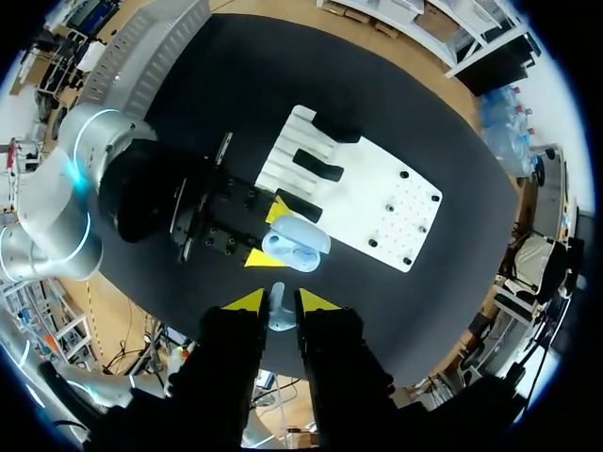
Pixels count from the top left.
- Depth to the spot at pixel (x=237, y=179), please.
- 15.8cm.
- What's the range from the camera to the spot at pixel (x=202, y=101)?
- 26.4cm.
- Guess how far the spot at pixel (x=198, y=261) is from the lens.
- 30.2cm.
